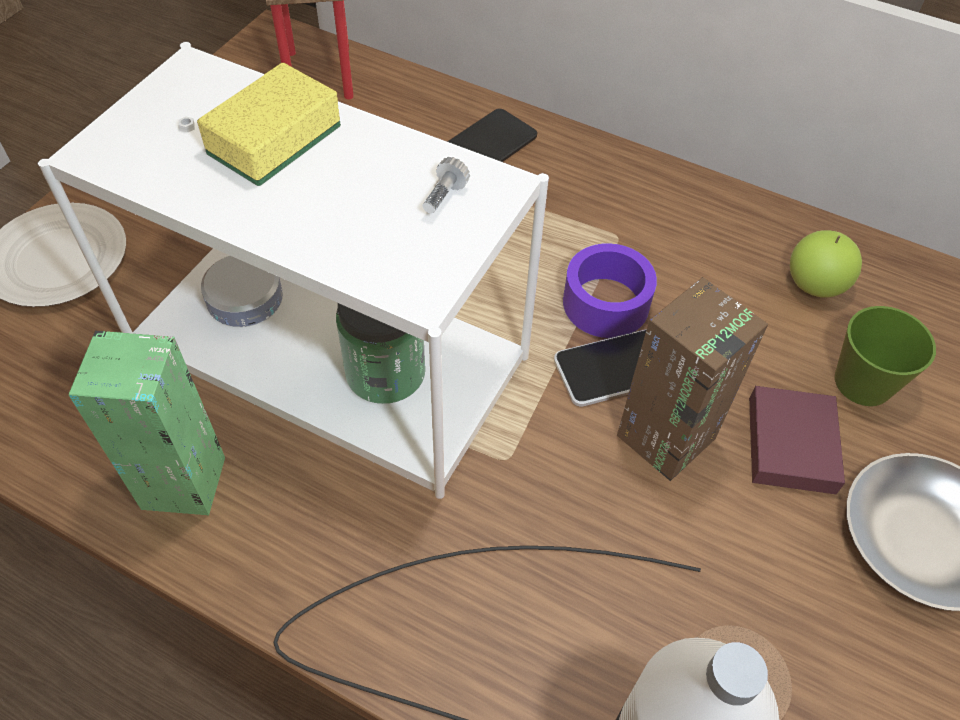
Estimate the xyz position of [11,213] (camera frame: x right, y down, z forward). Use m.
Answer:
(-1.021, -0.319, 1.953)

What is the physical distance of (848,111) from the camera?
1.179 metres

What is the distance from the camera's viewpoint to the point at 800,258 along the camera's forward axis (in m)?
1.024

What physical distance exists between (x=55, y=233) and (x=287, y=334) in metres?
0.341

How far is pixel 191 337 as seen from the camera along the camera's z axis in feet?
3.220

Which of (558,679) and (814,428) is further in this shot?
(814,428)

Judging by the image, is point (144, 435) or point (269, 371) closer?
point (144, 435)

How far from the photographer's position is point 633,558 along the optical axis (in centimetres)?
85.8

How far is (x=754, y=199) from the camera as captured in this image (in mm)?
1152

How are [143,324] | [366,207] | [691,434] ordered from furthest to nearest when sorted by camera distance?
1. [143,324]
2. [691,434]
3. [366,207]

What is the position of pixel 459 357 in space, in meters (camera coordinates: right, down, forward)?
(-0.022, -0.003, 0.974)

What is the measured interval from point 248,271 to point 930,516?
75.5 centimetres

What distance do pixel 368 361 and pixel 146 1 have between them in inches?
78.64

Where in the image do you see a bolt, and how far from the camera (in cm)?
(448,180), 74.8 cm

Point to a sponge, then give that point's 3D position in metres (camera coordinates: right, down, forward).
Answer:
[270,123], at (-0.177, -0.200, 0.756)

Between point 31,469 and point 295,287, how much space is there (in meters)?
0.332

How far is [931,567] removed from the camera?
858mm

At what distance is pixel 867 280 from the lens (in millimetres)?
1075

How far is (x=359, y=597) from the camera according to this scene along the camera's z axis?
832mm
